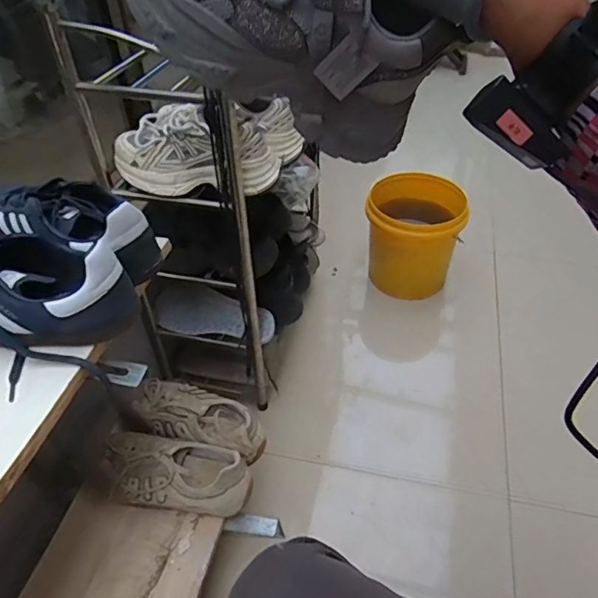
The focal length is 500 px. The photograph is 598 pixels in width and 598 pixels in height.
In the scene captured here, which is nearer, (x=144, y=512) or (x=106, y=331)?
(x=106, y=331)

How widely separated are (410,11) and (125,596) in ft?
2.546

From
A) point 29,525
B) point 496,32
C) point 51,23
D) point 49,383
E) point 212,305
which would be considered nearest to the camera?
point 496,32

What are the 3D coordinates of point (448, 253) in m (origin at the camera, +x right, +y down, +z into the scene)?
(0.386, -0.117, 1.259)

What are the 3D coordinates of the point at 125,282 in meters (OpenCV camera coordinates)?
(-0.178, -0.017, 0.528)

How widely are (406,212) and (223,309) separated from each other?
2.077 feet

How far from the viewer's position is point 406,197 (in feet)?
4.388

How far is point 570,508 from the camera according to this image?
35.82 inches

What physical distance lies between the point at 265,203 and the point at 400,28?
21.28 inches

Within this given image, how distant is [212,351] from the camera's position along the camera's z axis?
1.175 metres

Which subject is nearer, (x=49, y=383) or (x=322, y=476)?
(x=49, y=383)

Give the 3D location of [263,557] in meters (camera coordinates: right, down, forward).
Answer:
(-0.033, 0.249, 0.484)

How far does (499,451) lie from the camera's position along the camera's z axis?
1.002 meters

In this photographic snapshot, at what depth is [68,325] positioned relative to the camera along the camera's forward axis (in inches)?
19.64

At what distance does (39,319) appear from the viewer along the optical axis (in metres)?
0.491

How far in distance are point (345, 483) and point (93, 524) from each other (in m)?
0.450

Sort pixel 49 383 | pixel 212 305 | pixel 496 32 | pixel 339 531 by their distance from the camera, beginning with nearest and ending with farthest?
pixel 496 32
pixel 49 383
pixel 339 531
pixel 212 305

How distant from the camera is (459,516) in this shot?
0.935 metres

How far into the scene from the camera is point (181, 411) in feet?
2.738

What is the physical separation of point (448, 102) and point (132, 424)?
125.0cm

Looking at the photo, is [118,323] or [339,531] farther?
[339,531]

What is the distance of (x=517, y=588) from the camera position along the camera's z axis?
0.851 metres

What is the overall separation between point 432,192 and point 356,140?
3.097ft
